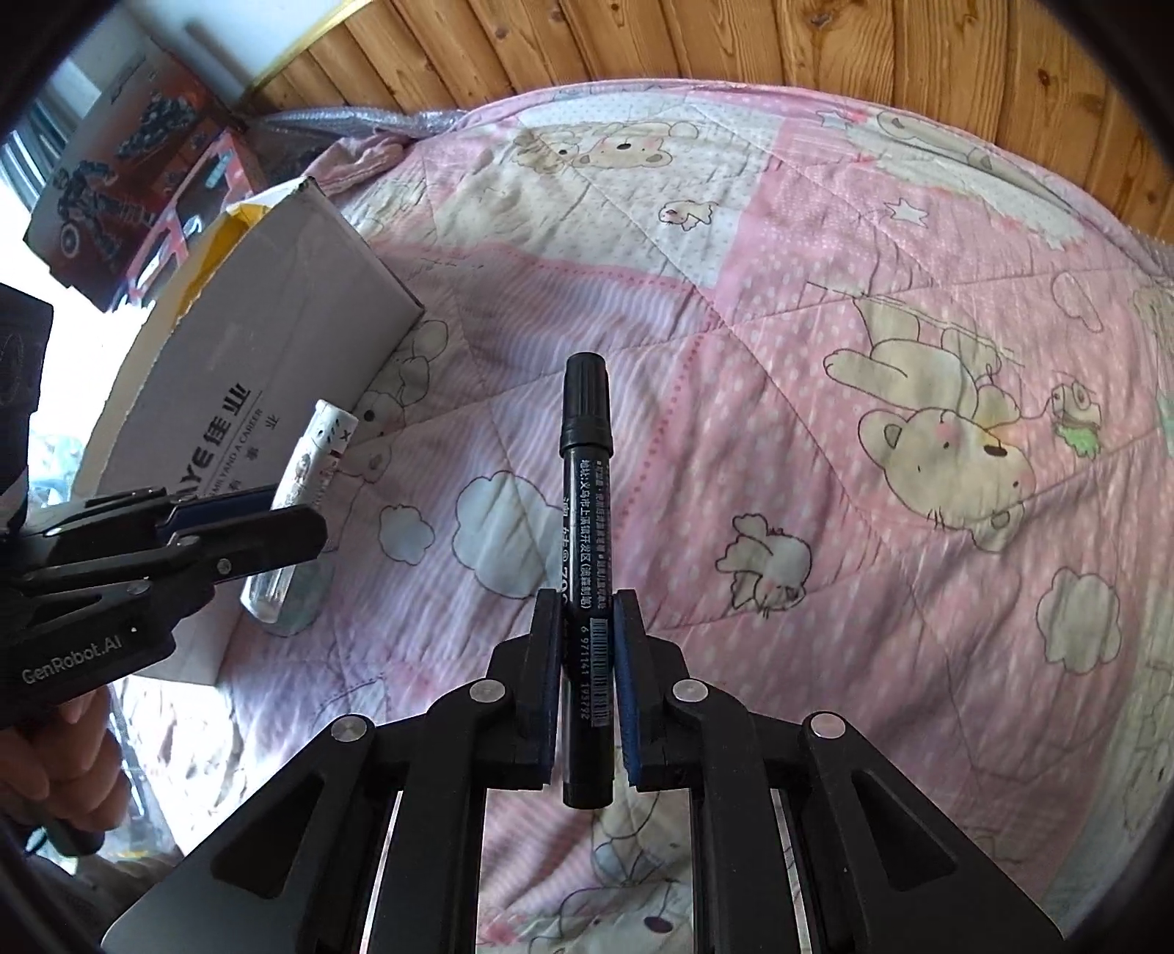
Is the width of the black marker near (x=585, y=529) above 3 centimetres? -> no
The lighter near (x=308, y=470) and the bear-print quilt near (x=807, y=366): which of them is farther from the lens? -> bear-print quilt
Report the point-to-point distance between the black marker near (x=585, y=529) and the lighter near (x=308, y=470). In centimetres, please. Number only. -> 9.5
